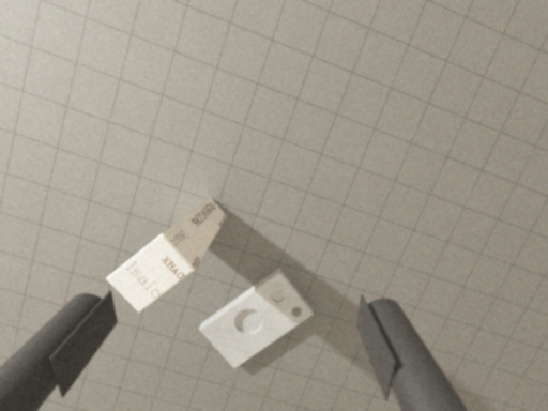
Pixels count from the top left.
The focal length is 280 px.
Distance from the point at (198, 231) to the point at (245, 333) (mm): 136
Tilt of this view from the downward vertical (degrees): 11
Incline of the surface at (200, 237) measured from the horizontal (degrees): 90
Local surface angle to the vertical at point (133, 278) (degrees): 90
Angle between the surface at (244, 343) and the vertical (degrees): 90
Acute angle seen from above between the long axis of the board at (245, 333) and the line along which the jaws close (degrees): 38
